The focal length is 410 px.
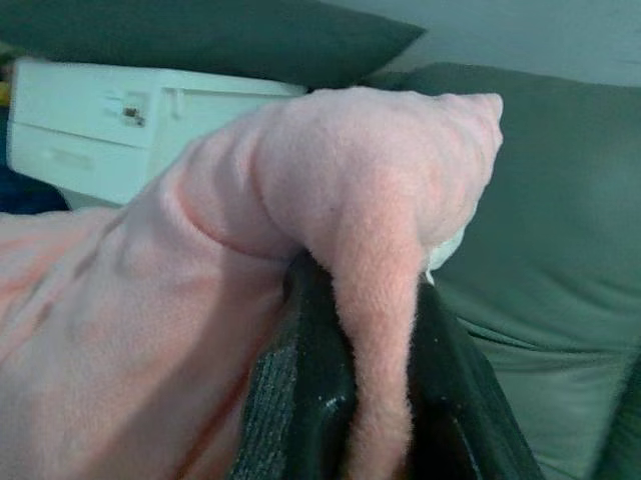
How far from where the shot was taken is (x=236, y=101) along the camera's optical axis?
26.09 inches

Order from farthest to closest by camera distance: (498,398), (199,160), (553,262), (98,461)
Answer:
(553,262), (199,160), (98,461), (498,398)

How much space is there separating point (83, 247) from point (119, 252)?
3.3 cm

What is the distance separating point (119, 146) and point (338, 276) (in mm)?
583

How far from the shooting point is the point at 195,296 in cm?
9.7

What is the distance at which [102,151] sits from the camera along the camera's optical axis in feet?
1.894

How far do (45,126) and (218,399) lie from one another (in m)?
0.711

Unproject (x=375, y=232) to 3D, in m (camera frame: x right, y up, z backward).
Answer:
(0.008, 0.001, -0.064)

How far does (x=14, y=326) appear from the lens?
0.116 metres

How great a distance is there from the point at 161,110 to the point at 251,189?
20.27 inches

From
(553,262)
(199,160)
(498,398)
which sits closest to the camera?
(498,398)

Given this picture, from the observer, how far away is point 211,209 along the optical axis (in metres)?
0.100

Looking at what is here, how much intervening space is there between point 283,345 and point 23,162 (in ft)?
2.573

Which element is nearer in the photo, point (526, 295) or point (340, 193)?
point (340, 193)

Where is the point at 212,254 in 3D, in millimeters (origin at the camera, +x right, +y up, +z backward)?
(-27, -4, -99)

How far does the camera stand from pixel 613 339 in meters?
0.537

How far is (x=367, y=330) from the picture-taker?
0.061 m

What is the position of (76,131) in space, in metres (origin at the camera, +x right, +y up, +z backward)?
(-0.363, 0.157, -0.601)

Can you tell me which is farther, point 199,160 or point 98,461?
point 199,160

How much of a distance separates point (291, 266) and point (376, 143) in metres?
0.030

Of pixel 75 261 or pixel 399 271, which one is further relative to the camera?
pixel 75 261

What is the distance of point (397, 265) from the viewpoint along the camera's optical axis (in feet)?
0.205

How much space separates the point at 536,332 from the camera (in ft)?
1.826
